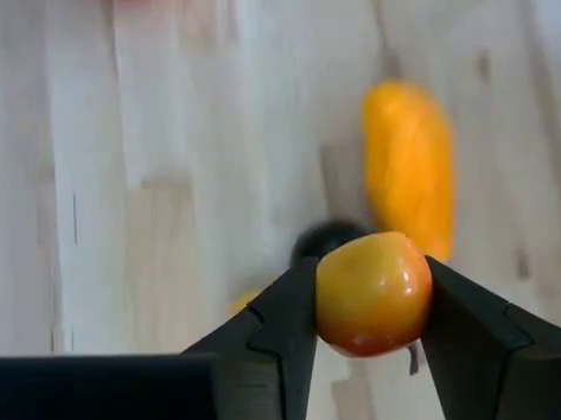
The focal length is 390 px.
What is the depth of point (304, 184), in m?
0.262
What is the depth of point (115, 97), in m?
0.263
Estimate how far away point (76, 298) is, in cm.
24.6
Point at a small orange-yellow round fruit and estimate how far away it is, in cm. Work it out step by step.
Pixel: (371, 274)
Endpoints: (373, 234), (373, 355)
Apparent span = 355 - 234 = 121 px
Physical span ≈ 2.8 cm
Depth = focal length * physical span / apparent span = 390 * 2.8 / 121 = 9.0 cm
